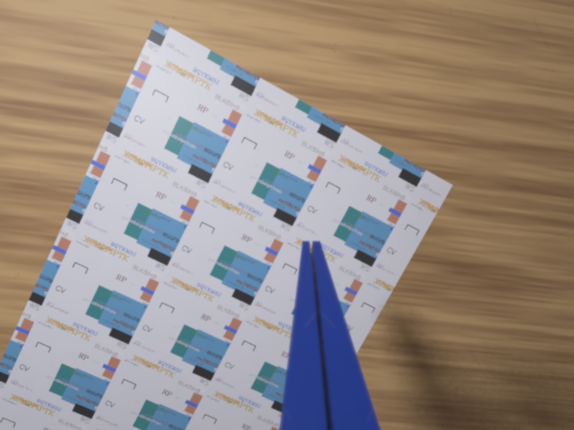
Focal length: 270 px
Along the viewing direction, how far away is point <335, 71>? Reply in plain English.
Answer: Around 6.5 inches.
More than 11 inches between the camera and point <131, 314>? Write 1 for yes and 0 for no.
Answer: 0
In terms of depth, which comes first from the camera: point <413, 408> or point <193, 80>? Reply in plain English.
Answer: Pretty sure it's point <193, 80>.
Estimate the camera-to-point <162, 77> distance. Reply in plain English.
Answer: About 6.4 inches.
